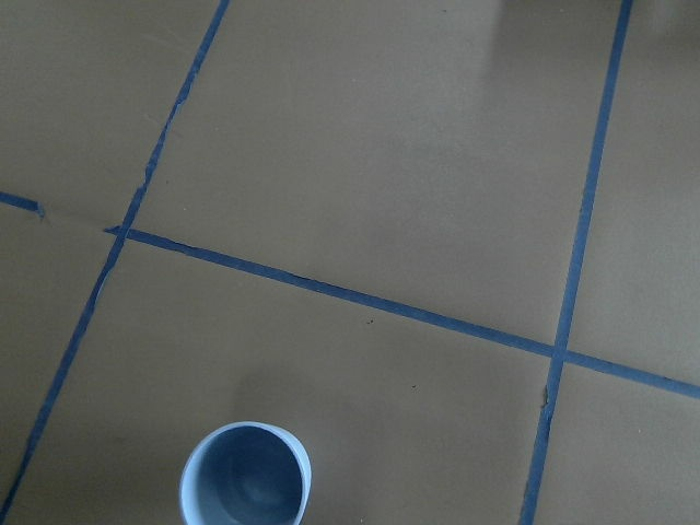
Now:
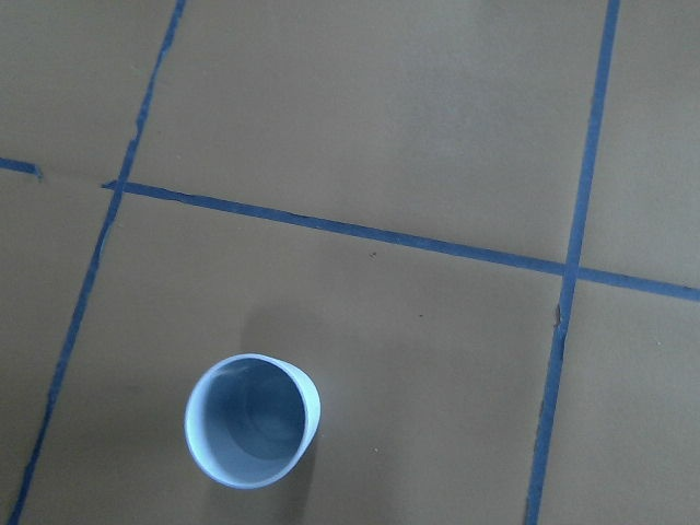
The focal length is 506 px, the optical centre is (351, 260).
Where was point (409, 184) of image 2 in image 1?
[409, 255]
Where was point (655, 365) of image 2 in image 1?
[634, 452]
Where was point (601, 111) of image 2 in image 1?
[592, 202]
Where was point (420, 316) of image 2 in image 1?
[412, 387]
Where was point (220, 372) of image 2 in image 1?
[217, 439]
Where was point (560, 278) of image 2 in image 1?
[548, 360]
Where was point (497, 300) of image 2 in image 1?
[487, 376]
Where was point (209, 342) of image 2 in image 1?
[200, 398]
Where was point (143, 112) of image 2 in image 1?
[154, 161]
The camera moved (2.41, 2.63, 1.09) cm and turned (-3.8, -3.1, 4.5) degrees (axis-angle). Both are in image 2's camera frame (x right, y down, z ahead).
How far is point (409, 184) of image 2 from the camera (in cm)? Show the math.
Match in image 1: (409, 255)
Lens distortion: small
Corrected for the turn = (409, 255) rotated by (3.8, 3.1, -4.5) degrees = (435, 216)
Parallax in y = 216 - 184 = 32 px
Pixels from centre = 216 - 260 = -44 px
Depth = (focal length * move down - pixels from centre * move ahead) / parallax = (506 * 2.63 - (-44) * 1.09) / 32 = (1330.78 - (-47.96)) / 32 = 1378.74 / 32 = 43.1 cm
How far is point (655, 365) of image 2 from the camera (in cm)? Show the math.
Match in image 1: (634, 452)
Lens distortion: small
Corrected for the turn = (634, 452) rotated by (3.8, 3.1, -4.5) degrees = (678, 396)
Parallax in y = 396 - 365 = 31 px
Pixels from centre = 396 - 260 = 136 px
Depth = (focal length * move down - pixels from centre * move ahead) / parallax = (506 * 2.63 - 136 * 1.09) / 31 = (1330.78 - 148.24) / 31 = 1182.54 / 31 = 38.1 cm
